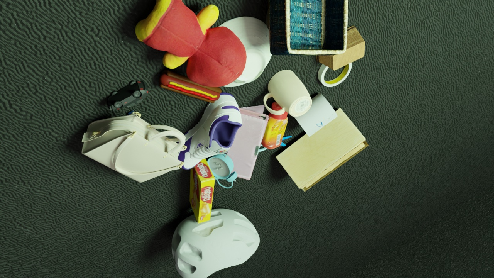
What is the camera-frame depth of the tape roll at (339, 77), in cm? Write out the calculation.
Edge pixels: (317, 72), (350, 72)
Physical span across the line of sight ≈ 8.7 cm
Span in the image = 350 - 317 = 33 px
Focal length ≈ 350 px
Depth = focal length · physical span / span in the image = 350 · 8.7 / 33 = 92.3 cm
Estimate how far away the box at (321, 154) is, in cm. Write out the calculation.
Edge pixels: (289, 176), (355, 126)
Physical span across the line of sight ≈ 26.2 cm
Span in the image = √((355 - 289)² + (176 - 126)²) = 83 px
Depth = focal length · physical span / span in the image = 350 · 26.2 / 83 = 110.5 cm
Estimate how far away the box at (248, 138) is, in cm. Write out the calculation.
Edge pixels: (259, 105), (239, 177)
Physical span across the line of sight ≈ 21.1 cm
Span in the image = √((259 - 239)² + (177 - 105)²) = 75 px
Depth = focal length · physical span / span in the image = 350 · 21.1 / 75 = 98.5 cm
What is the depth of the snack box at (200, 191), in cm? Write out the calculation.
Edge pixels: (203, 159), (201, 222)
Physical span across the line of sight ≈ 18.3 cm
Span in the image = √((203 - 201)² + (222 - 159)²) = 63 px
Depth = focal length · physical span / span in the image = 350 · 18.3 / 63 = 101.7 cm
